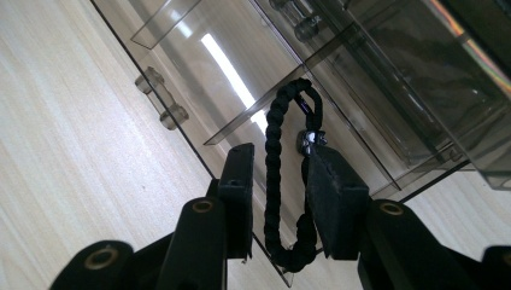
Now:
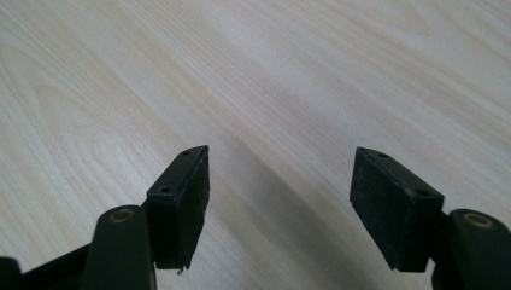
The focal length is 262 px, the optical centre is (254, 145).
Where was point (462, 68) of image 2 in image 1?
out of view
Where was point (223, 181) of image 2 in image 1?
out of view
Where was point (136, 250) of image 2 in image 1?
on the gripper
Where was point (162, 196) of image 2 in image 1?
on the gripper
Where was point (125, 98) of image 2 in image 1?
out of view
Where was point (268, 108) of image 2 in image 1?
out of view
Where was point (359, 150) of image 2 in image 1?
on the gripper
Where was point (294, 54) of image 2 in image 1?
out of view
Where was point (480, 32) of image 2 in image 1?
out of view
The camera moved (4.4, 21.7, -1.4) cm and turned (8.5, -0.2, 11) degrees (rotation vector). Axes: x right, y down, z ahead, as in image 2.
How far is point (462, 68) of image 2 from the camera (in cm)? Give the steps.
Match in image 1: out of view, so can't triangulate
Depth: about 13.4 cm
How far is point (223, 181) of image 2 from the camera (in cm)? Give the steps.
Match in image 1: out of view, so can't triangulate
Depth: about 13.1 cm
